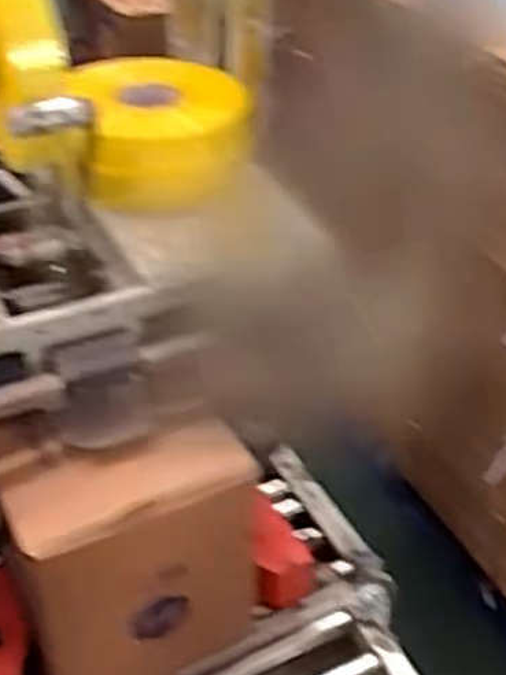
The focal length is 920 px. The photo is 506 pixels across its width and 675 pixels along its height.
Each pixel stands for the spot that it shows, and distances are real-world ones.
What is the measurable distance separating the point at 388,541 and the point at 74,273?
44.68 inches

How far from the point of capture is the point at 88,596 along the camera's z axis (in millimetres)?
1042

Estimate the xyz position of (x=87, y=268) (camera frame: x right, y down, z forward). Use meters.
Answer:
(-0.206, -0.086, 1.164)

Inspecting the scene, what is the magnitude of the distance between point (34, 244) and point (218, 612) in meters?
0.518

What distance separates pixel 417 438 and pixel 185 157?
0.891m

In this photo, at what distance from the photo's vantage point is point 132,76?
4.288 ft

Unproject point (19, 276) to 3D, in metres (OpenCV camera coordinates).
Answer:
(-0.289, -0.075, 1.163)

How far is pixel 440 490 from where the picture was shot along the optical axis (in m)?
1.824

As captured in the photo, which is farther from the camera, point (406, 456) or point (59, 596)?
point (406, 456)

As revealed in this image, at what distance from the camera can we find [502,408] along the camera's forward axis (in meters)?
1.611

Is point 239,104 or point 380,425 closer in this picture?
point 239,104

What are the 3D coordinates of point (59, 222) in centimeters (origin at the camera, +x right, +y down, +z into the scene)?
(-24.5, -14.5, 118.9)

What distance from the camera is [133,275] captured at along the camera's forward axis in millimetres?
1168

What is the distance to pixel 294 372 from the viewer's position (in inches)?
75.89

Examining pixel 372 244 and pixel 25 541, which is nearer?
pixel 25 541

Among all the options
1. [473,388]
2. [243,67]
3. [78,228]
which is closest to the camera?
[78,228]

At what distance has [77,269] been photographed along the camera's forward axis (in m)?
1.161

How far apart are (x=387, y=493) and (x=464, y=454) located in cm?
32.9

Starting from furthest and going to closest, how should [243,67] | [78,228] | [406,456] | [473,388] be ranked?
[406,456], [473,388], [243,67], [78,228]

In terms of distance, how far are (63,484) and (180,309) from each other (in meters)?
0.241

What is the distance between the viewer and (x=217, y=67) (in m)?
1.367

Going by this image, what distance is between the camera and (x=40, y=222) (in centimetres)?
120.0

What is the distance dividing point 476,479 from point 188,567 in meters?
0.795
